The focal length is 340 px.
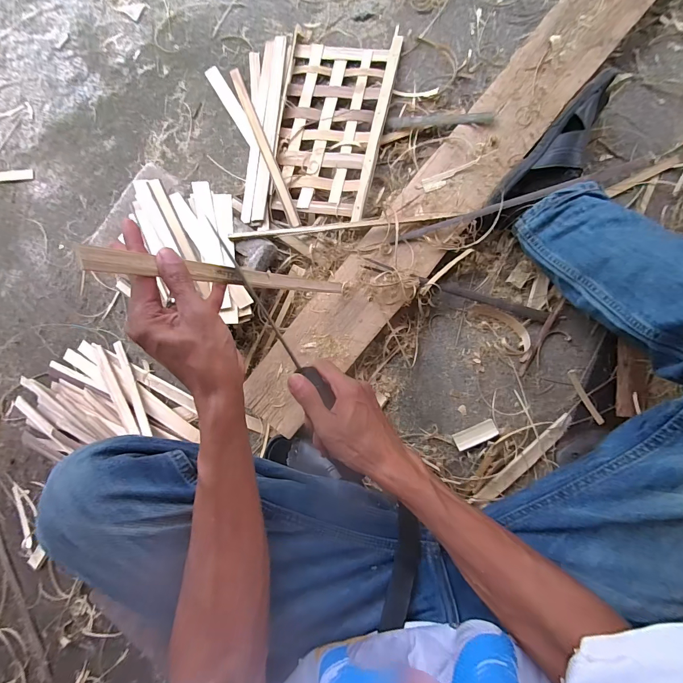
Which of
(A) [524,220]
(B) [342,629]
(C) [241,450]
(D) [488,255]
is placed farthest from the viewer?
(D) [488,255]

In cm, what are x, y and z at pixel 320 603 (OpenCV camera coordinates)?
(-2.1, 26.2, 34.3)

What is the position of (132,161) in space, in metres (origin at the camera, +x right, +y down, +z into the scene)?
(-0.437, -0.377, 0.719)

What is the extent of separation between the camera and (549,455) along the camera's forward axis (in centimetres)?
56.3

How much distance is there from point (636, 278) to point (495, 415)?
11.17 inches

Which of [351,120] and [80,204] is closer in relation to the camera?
[351,120]

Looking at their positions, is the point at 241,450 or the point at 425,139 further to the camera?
the point at 425,139

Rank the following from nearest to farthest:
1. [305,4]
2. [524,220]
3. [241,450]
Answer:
1. [241,450]
2. [524,220]
3. [305,4]

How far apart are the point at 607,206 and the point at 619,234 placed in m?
0.067

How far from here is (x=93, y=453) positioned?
1.001 ft

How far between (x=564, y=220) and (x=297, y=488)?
53.0cm

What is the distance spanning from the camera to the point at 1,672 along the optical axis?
64.5 centimetres

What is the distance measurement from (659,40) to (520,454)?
76.1 cm

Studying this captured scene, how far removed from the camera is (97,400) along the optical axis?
26.31 inches

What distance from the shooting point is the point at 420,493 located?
0.316 m

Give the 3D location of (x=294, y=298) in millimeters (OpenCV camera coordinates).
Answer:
(-87, -81, 639)

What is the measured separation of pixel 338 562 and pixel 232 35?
954mm

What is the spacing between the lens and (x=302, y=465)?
0.596 metres

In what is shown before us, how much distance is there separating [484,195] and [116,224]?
0.631 metres

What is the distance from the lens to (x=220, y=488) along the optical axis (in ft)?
0.916

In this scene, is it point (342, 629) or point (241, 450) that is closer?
point (241, 450)

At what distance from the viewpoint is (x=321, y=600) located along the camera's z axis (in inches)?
13.53

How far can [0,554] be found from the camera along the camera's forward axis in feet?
2.202
